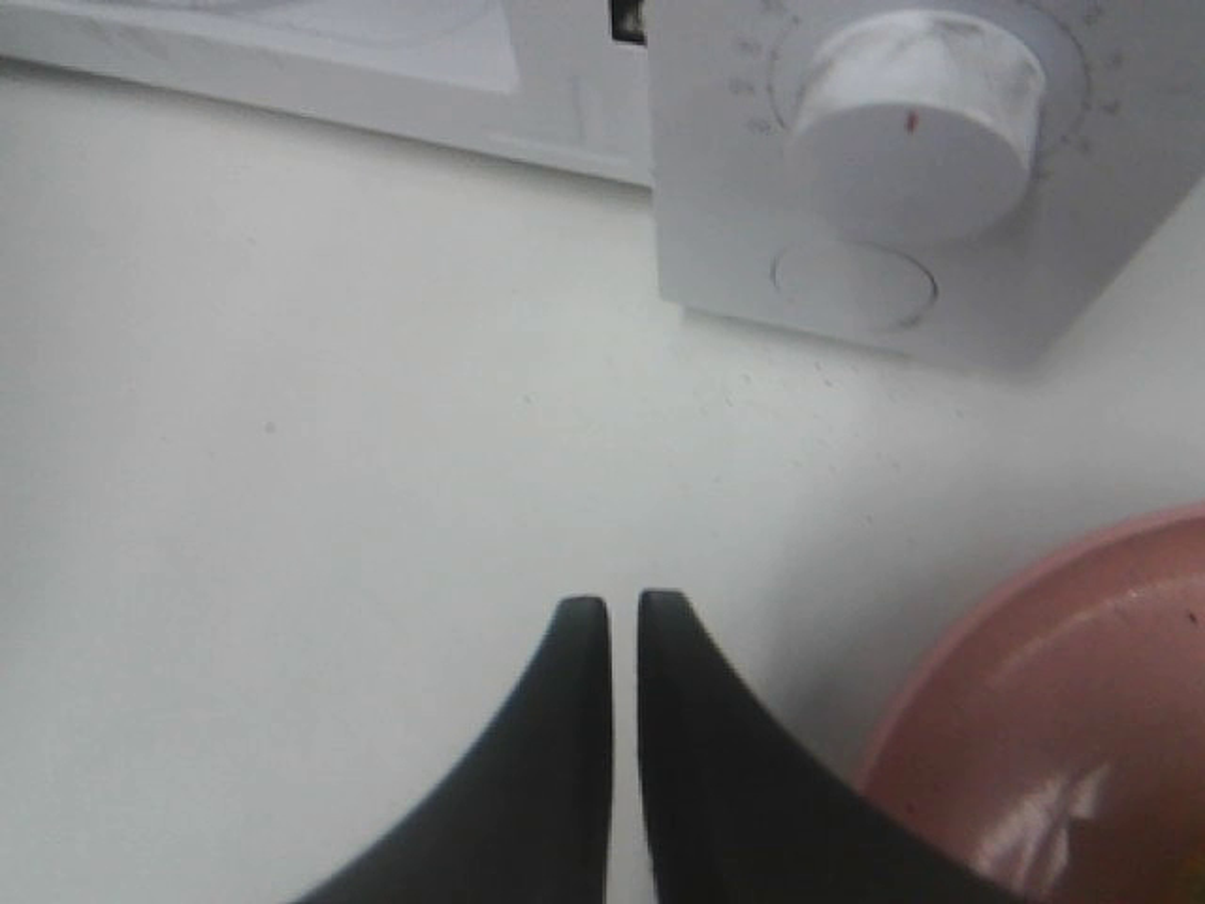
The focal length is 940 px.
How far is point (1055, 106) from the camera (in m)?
0.140
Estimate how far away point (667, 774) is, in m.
0.088
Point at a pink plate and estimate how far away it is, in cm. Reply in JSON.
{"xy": [1040, 748], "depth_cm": 20.1}
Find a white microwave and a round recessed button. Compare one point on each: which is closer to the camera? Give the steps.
White microwave: pixel (917, 177), depth ≈ 13.9 cm
Round recessed button: pixel (851, 287), depth ≈ 20.4 cm
Comparison: 13.9 < 20.4
Closer to the camera: white microwave
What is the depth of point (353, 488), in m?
0.242
